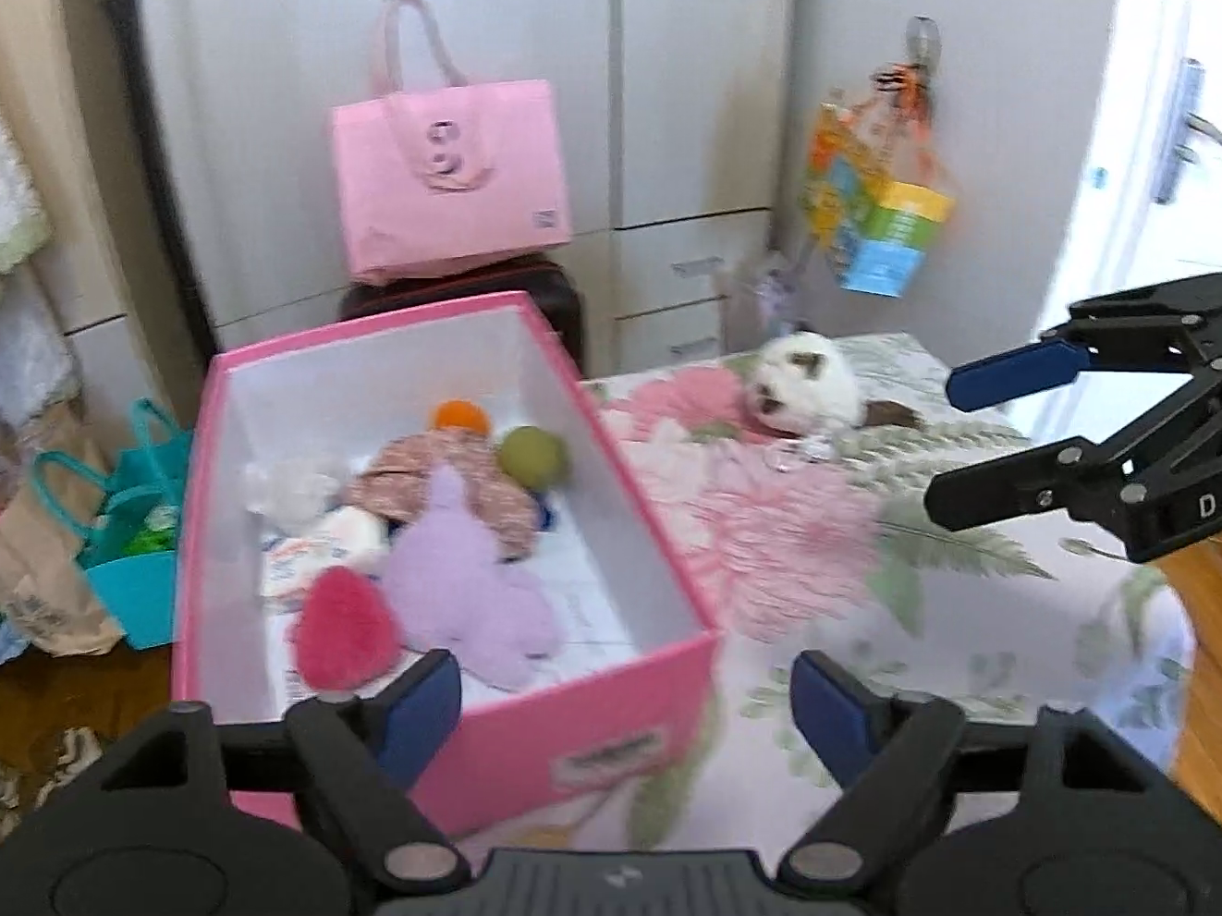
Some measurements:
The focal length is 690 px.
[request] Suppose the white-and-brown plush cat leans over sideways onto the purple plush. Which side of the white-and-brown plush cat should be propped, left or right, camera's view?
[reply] Left.
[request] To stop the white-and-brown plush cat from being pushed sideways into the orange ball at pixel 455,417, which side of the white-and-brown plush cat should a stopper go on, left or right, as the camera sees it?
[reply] Left.
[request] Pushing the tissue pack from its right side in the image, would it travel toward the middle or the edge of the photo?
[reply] The edge.
